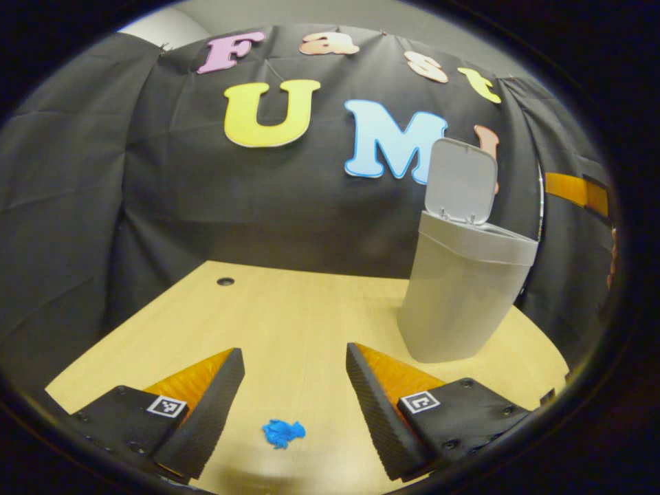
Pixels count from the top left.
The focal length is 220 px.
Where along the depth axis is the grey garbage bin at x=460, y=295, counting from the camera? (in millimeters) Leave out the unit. 325
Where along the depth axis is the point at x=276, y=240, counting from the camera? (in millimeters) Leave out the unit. 771
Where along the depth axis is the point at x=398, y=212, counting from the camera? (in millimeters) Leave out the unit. 779
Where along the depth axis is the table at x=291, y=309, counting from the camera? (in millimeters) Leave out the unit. 529
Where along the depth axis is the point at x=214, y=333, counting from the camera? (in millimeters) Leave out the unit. 382
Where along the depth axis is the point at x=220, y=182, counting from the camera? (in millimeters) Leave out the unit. 684
